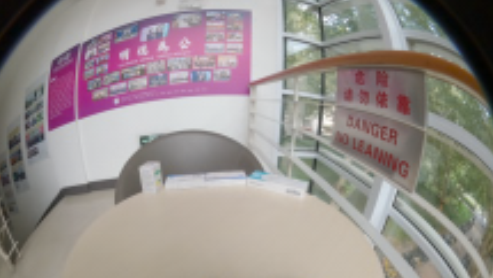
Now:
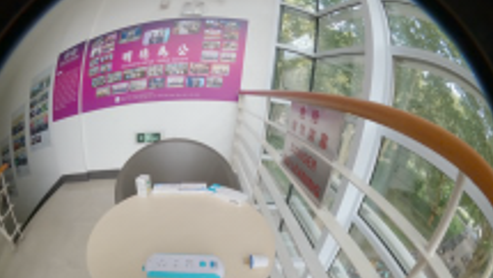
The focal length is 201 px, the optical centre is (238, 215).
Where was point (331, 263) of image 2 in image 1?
hidden
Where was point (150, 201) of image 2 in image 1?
[161, 197]
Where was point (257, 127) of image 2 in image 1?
[272, 121]
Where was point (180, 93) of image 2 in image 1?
[184, 88]
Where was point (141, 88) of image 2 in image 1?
[141, 87]
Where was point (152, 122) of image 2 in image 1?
[156, 123]
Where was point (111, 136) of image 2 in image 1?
[111, 142]
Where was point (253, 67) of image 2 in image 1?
[262, 58]
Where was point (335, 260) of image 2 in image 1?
hidden
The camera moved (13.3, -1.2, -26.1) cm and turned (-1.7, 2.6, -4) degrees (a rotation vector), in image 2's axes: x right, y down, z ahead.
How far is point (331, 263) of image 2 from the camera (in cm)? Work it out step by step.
Same point in image 1: hidden, so can't triangulate
Depth ≈ 197.6 cm
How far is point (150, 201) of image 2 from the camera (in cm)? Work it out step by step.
Same point in image 1: (161, 197)
Lens distortion: too large to triangulate
Depth ≈ 71.1 cm
